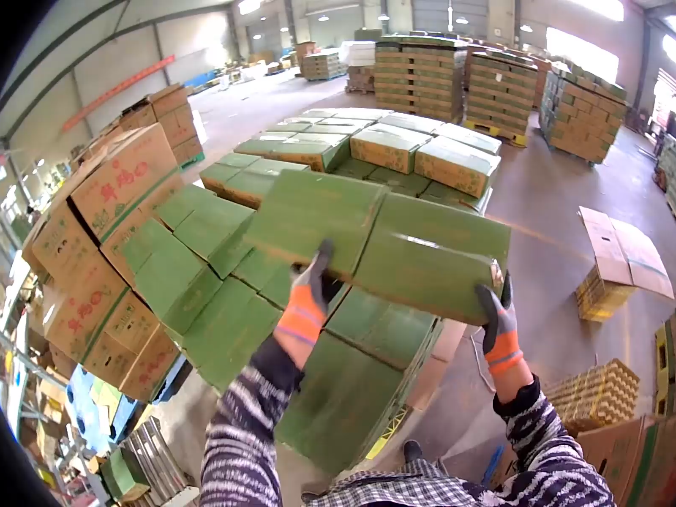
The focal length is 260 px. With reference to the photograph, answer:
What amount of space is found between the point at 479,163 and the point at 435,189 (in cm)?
17.2

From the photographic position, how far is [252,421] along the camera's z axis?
29.3 cm

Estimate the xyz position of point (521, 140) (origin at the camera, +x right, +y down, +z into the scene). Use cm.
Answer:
(274.2, -174.5, 292.5)

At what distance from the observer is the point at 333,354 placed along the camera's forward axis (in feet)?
1.579

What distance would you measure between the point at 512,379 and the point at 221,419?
438 millimetres

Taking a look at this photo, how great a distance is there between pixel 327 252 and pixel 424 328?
0.238m

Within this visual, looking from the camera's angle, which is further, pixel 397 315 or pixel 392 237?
pixel 397 315

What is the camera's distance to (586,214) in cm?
109.8

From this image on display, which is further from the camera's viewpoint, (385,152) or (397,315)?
(385,152)

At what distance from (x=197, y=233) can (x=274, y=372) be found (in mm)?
488

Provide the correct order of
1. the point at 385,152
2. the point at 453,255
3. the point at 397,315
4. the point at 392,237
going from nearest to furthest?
1. the point at 453,255
2. the point at 392,237
3. the point at 397,315
4. the point at 385,152

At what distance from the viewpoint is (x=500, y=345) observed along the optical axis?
0.327 m

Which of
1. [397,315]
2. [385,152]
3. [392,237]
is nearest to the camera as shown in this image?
[392,237]

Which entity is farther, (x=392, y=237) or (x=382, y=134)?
(x=382, y=134)

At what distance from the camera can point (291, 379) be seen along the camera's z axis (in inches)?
13.87

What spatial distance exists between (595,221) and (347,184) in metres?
1.710

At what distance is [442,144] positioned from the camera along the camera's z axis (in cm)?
80.0

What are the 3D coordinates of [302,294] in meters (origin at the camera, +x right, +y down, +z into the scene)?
(-0.057, 0.063, 0.403)

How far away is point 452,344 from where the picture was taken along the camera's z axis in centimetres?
122.2

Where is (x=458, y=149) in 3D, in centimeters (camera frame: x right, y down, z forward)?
(40.6, -35.8, 76.9)

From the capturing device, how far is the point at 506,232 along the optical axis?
405 millimetres

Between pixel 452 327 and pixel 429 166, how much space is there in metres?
0.889

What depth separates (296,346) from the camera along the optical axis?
37.5 cm
